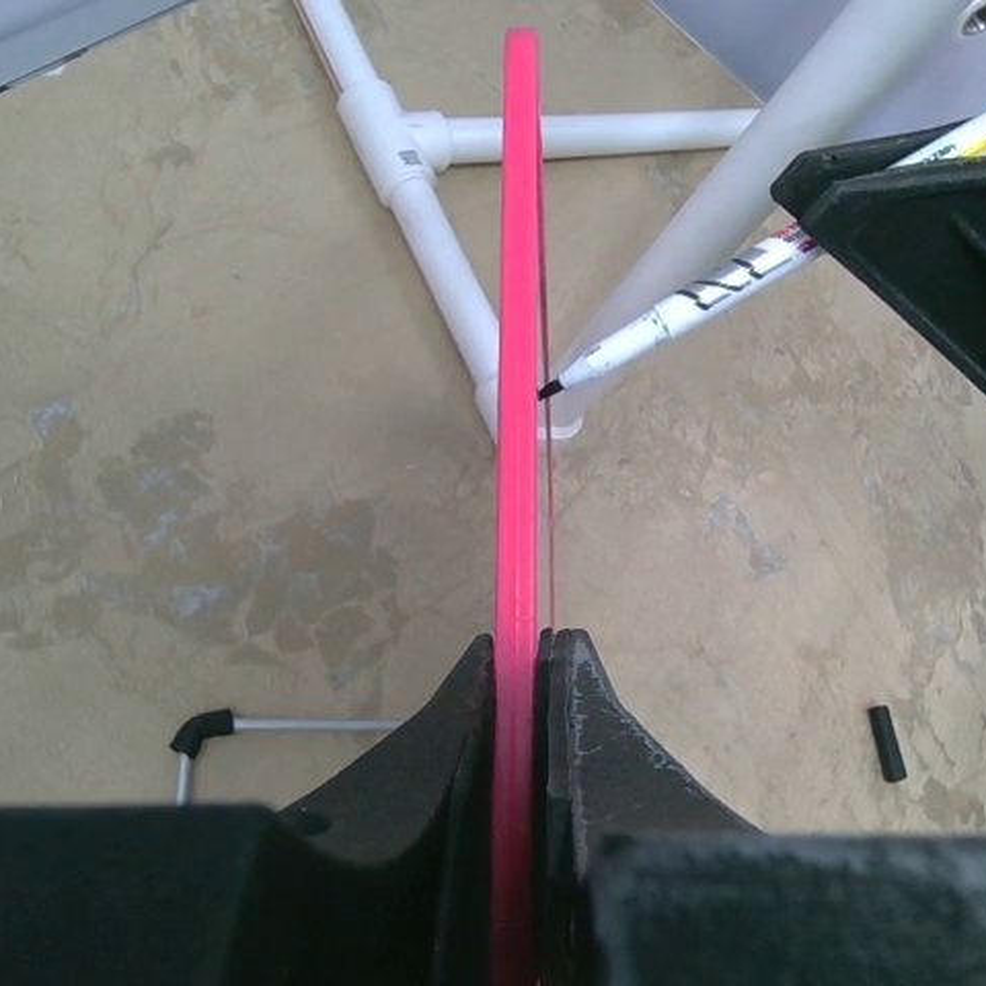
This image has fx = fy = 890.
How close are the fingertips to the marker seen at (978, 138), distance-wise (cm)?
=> roughly 15.8 cm
